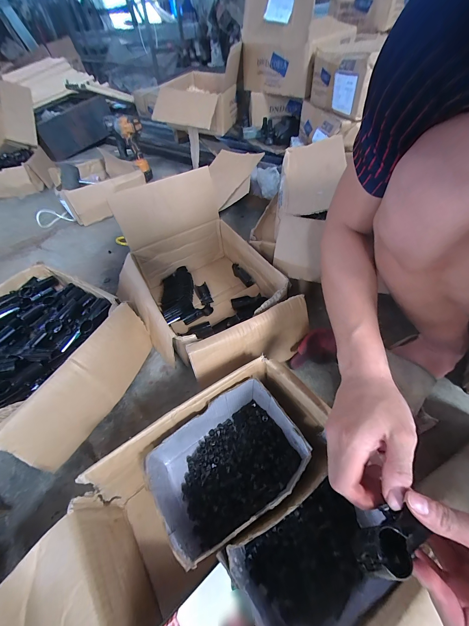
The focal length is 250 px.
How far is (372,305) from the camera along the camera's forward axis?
308mm

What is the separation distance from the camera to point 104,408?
49.0 centimetres

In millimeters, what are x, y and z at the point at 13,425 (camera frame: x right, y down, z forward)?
(-340, 173, 378)

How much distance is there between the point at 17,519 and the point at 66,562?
22.8 cm

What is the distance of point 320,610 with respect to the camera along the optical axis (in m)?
0.298

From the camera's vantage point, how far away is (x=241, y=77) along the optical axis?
0.988m

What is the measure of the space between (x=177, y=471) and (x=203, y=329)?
0.299m

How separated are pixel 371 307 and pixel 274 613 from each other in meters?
0.406

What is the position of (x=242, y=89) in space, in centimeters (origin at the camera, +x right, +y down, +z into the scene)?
(3.3, -93.6, 103.1)

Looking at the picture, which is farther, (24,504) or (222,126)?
(222,126)

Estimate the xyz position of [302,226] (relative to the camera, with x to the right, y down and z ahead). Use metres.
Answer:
(0.151, -0.193, 0.547)

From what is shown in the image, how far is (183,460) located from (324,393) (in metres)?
0.301

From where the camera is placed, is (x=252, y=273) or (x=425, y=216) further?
(x=252, y=273)

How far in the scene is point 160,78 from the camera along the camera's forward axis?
199.2 cm

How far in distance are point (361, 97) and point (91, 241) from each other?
989 millimetres

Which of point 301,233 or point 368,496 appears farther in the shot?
point 301,233

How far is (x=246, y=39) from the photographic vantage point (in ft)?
2.765

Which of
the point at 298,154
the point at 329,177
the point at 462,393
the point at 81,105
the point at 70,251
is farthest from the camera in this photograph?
the point at 81,105

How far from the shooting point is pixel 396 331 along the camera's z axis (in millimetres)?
555

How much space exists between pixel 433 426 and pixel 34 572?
1.975 ft

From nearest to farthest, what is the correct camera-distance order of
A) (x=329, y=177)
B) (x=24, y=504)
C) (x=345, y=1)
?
(x=24, y=504)
(x=329, y=177)
(x=345, y=1)

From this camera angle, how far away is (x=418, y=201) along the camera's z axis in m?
0.212

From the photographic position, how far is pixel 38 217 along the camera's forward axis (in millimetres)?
1013
